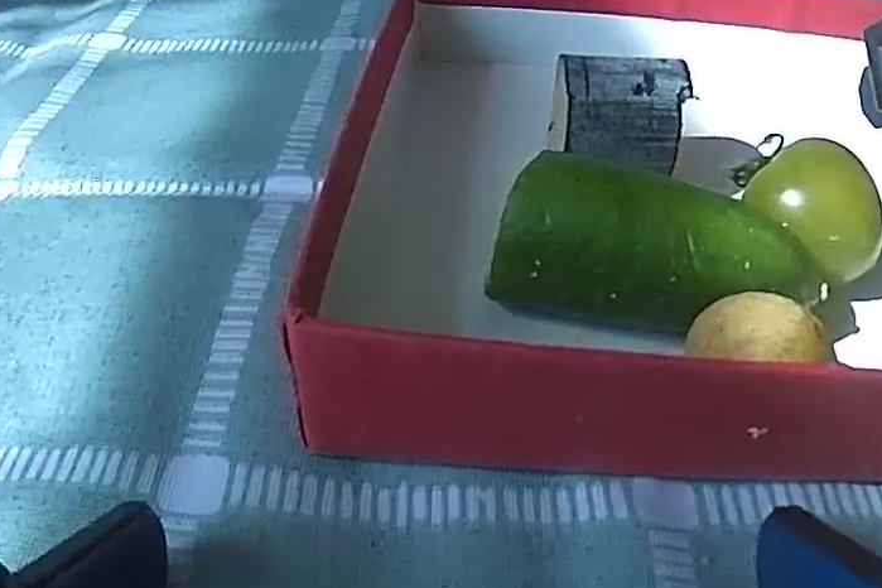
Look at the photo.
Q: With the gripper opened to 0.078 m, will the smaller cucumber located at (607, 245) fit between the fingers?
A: Yes.
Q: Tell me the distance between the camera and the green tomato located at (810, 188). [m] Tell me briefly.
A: Approximately 0.20 m.
